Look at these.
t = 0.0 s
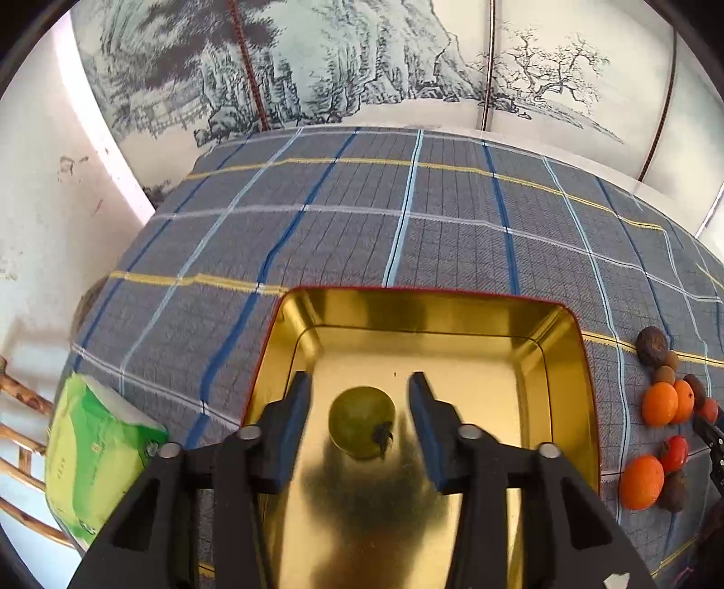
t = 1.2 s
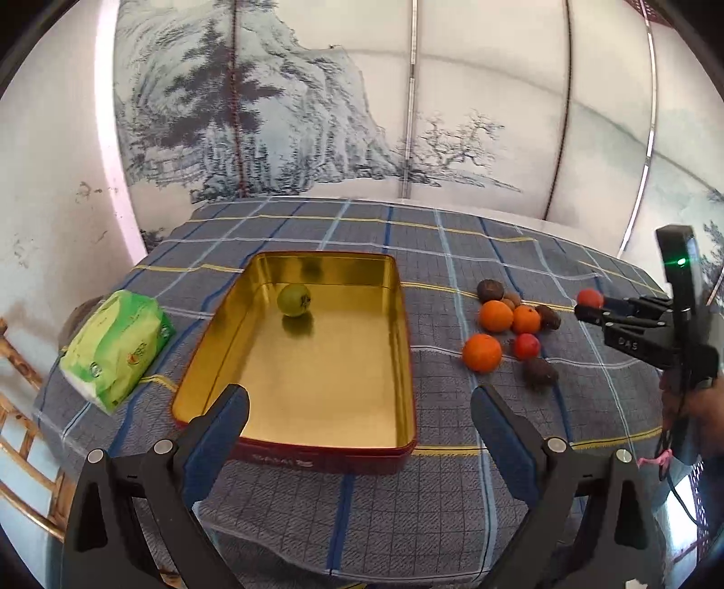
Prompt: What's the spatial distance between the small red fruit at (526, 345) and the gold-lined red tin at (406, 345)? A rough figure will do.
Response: About 141 mm.

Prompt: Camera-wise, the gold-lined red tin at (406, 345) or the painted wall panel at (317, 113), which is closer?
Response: The gold-lined red tin.

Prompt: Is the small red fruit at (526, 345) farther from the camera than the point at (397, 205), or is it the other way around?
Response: The point at (397, 205).

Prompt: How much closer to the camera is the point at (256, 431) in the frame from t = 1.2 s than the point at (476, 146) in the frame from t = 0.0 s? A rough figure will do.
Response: 142 mm.

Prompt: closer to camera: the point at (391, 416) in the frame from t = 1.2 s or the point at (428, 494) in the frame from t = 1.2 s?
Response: The point at (428, 494) in the frame from t = 1.2 s.

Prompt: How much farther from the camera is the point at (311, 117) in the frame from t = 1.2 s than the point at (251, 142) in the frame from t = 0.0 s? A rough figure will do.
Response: 214 mm.

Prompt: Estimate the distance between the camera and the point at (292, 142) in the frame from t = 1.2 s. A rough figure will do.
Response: About 675 mm.

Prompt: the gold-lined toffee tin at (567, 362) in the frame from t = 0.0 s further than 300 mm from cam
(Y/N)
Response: N.

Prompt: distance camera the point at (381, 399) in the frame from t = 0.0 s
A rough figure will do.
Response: About 126 mm.

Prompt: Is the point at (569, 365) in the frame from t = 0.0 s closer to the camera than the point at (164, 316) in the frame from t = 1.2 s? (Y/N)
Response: Y.

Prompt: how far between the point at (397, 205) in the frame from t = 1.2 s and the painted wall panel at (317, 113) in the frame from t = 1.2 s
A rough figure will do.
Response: About 355 mm.

